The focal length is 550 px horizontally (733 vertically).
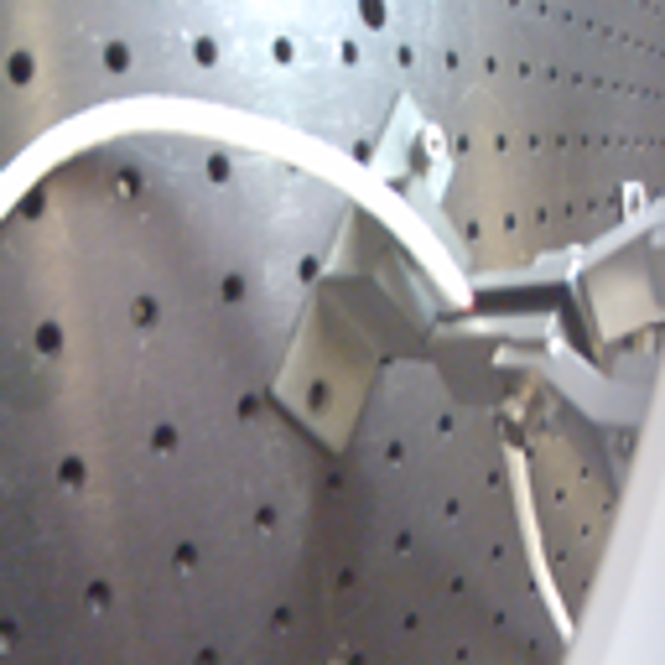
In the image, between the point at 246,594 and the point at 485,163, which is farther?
the point at 485,163

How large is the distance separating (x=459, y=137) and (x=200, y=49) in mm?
101

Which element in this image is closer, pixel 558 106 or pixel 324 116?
pixel 324 116

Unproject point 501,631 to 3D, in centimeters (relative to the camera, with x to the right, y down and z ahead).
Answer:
(7.0, 9.5, 21.5)

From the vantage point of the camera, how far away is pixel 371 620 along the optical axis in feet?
0.561

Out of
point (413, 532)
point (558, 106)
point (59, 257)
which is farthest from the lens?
point (558, 106)

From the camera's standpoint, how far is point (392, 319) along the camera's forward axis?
0.469ft

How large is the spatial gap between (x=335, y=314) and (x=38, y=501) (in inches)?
3.46

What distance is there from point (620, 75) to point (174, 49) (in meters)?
0.264

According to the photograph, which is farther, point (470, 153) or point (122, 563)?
point (470, 153)

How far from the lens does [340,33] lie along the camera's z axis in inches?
6.25

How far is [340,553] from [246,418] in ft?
0.139

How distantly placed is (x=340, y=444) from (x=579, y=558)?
16.8cm

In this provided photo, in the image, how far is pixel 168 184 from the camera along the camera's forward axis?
0.129 m

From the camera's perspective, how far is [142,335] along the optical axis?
0.126m

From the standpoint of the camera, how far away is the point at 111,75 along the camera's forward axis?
0.119 meters

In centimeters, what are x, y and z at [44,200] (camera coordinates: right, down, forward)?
(-6.8, -2.4, 11.3)

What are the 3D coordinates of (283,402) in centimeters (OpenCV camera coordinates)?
(-1.5, 1.3, 14.7)

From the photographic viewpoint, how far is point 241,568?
14.3cm

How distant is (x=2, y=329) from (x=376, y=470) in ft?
0.369

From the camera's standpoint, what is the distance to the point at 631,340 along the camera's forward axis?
0.922 feet

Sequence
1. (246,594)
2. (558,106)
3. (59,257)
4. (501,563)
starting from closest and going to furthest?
1. (59,257)
2. (246,594)
3. (501,563)
4. (558,106)

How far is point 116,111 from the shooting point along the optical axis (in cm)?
10.6
